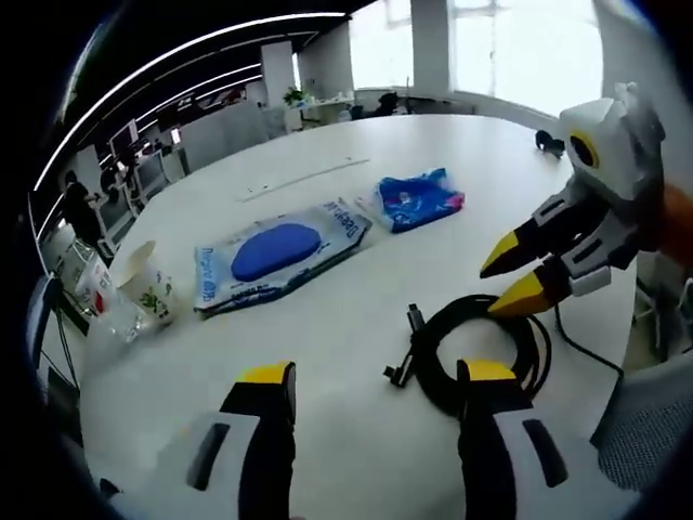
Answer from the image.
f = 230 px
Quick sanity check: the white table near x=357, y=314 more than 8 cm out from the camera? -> Yes
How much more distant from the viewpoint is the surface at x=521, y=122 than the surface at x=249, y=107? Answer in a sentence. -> Relative to the camera, the surface at x=521, y=122 is deeper than the surface at x=249, y=107 by 65.1 cm.
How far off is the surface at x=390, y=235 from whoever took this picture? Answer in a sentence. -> The distance from the camera to the surface at x=390, y=235 is 27.0 cm.
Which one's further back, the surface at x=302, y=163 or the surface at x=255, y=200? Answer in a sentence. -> Ranking the surface at x=302, y=163 and the surface at x=255, y=200 by depth, the farther comes out as the surface at x=302, y=163.
